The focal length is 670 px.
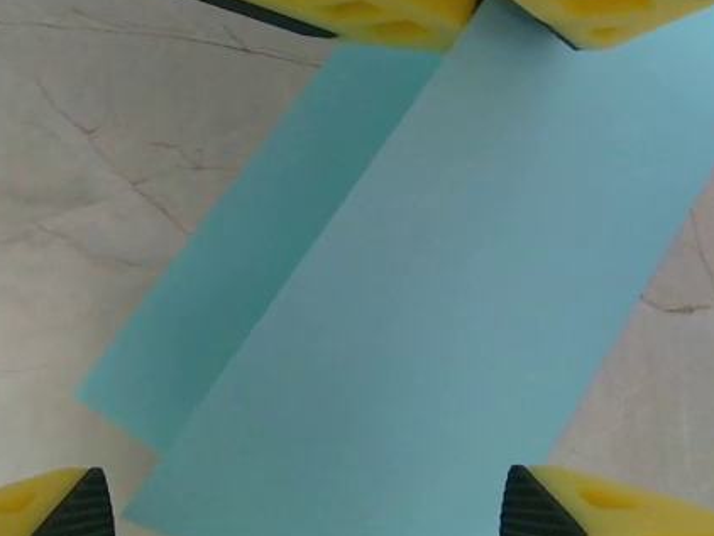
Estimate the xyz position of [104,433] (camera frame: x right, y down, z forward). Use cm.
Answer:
(-5.2, 3.4, 13.3)

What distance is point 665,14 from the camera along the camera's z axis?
0.085 meters

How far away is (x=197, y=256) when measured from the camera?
14.1 cm

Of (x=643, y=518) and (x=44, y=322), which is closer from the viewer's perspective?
(x=643, y=518)

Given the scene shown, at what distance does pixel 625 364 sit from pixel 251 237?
97 mm

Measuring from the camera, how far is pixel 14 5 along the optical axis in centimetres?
13.4

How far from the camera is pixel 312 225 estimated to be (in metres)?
0.149

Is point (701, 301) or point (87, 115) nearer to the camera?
point (87, 115)

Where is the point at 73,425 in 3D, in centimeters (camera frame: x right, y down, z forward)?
(-5.8, 3.2, 13.2)

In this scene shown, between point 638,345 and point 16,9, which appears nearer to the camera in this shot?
point 16,9

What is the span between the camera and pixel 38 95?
0.134m

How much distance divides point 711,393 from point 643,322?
2.6 centimetres

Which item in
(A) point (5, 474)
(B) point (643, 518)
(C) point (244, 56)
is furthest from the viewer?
(C) point (244, 56)

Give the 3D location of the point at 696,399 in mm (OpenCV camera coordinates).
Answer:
(84, 33, 174)

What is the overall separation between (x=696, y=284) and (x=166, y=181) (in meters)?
0.134

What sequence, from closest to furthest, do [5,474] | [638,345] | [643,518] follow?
[643,518] → [5,474] → [638,345]

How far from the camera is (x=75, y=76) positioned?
0.136 meters

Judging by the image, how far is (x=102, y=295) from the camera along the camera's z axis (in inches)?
5.31

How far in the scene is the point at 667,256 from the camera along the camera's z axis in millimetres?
174

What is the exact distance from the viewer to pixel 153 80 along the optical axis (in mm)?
141

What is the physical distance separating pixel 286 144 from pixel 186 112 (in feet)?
0.076

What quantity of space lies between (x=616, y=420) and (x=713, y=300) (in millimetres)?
41

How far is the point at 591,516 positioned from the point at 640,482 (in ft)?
0.344
